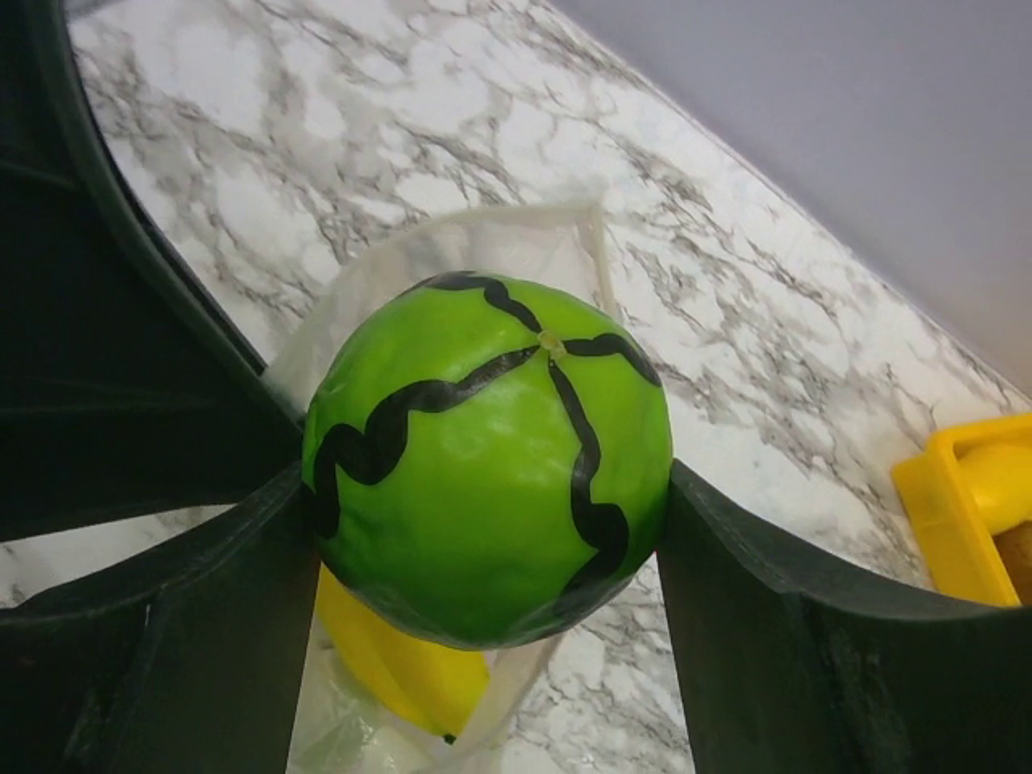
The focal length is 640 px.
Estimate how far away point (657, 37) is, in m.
0.565
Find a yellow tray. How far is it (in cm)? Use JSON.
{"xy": [955, 540], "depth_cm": 45.1}
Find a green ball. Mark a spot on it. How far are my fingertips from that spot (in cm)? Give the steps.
Where the fingertips would meet: pixel (494, 474), depth ≈ 14.9 cm
Green ball: pixel (486, 468), depth ≈ 10.3 cm
Ahead = object depth − fingertip depth = 10.3 − 14.9 = -4.6 cm
Right of the fingertips ≈ 0.1 cm
Down from the fingertips ≈ -0.7 cm
Straight-line distance = √(ahead² + right² + down²) = √((-4.6)² + 0.1² + (-0.7)²) = 4.7 cm
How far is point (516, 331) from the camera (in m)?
0.112
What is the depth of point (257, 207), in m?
0.430
